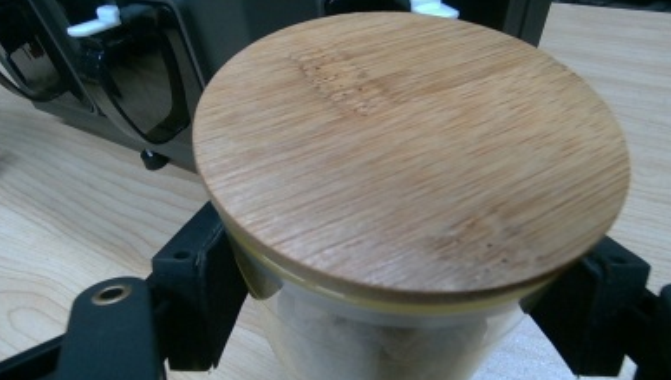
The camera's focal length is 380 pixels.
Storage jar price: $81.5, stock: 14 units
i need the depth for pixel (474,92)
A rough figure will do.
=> About 72 millimeters.
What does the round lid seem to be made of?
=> It seems to be made of bamboo or wood.
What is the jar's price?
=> $81.5
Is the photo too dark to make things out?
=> No, it's bright enough
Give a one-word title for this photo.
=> Grasp
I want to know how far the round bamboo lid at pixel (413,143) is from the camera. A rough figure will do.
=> About 63 millimeters.
